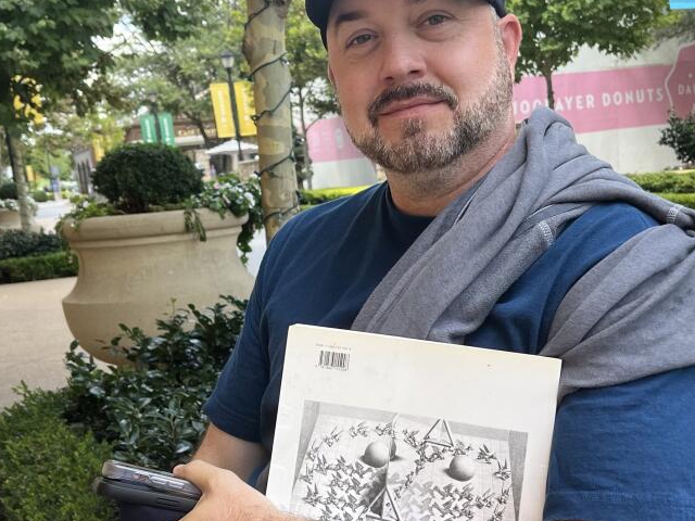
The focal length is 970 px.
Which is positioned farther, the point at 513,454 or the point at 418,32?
the point at 418,32

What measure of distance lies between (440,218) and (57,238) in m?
16.3

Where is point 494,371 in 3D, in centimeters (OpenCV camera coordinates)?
(22, 16, 141)

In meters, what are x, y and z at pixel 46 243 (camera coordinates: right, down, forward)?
(-4.99, -0.27, 16.60)

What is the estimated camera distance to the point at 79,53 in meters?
13.0

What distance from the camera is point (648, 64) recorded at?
27.3 metres

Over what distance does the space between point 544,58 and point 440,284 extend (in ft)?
74.7

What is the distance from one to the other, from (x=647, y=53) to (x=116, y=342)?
83.4 feet

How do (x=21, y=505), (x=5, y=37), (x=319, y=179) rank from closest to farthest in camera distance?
(x=21, y=505)
(x=5, y=37)
(x=319, y=179)

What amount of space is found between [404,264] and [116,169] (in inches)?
169

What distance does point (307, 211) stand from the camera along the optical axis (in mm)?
2215

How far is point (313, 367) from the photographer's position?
155 cm

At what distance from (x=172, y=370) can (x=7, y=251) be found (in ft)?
41.7

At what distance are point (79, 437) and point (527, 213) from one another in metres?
2.81

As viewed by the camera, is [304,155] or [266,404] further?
[304,155]

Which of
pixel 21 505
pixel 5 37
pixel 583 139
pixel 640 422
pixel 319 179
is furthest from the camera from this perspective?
pixel 319 179

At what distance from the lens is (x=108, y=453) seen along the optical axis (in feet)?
11.3

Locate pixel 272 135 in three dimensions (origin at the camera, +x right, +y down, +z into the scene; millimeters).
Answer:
(-315, -529, 4165)

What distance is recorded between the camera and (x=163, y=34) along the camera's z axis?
44.1ft

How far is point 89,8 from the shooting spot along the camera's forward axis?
12732 mm

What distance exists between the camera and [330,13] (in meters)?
1.89

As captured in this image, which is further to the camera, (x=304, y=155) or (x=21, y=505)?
(x=304, y=155)

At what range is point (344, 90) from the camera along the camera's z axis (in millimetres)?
1897
